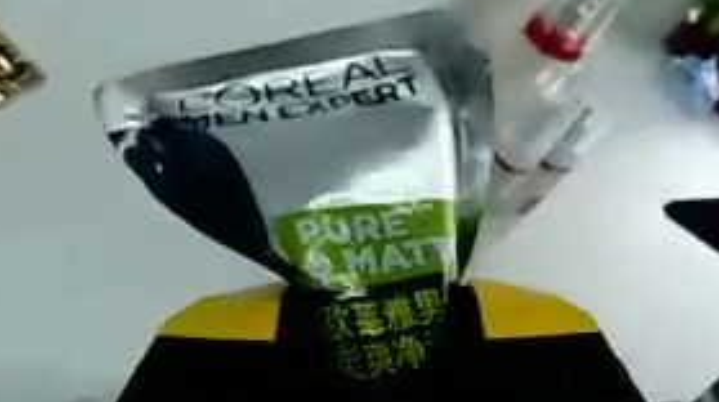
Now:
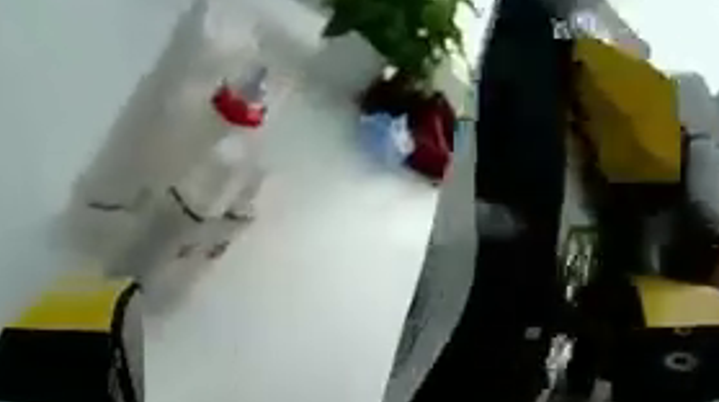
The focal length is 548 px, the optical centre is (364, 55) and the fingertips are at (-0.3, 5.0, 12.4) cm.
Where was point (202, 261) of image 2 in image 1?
[510, 218]
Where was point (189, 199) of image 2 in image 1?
[500, 146]
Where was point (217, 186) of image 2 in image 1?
[532, 131]
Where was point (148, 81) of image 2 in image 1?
[441, 16]
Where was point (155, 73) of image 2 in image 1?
[450, 8]
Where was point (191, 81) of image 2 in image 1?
[497, 12]
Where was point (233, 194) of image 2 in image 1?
[551, 140]
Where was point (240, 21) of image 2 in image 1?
out of view
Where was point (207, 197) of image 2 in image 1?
[520, 143]
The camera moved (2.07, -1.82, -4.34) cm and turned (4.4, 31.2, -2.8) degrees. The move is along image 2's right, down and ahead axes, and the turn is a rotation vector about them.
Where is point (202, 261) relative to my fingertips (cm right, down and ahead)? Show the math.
Match in image 1: (510, 218)
Lens distortion: too large to triangulate
Estimated depth ~ 31.6 cm
Right of the camera ~ -10.2 cm
Down from the camera ~ 12.9 cm
Offset = (right, down, depth) - fingertips = (-10.2, 12.9, 31.6) - (-0.3, 5.0, 12.4) = (-9.9, 7.9, 19.2) cm
If I closed now, would that point be between the fingertips? no
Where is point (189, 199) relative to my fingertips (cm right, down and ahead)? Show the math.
Match in image 1: (500, 146)
Lens distortion: small
With the camera's turn undone = (500, 146) rotated by (-4.4, -31.2, 2.8) degrees = (187, 192)
Disparity in y = 192 - 199 = -7 px, too small to triangulate
Estimated depth ~ 28.3 cm
Right of the camera ~ -9.6 cm
Down from the camera ~ 7.9 cm
Offset = (right, down, depth) - fingertips = (-9.6, 7.9, 28.3) - (-0.3, 5.0, 12.4) = (-9.3, 2.9, 15.9) cm
If I closed now, would that point be between the fingertips? no
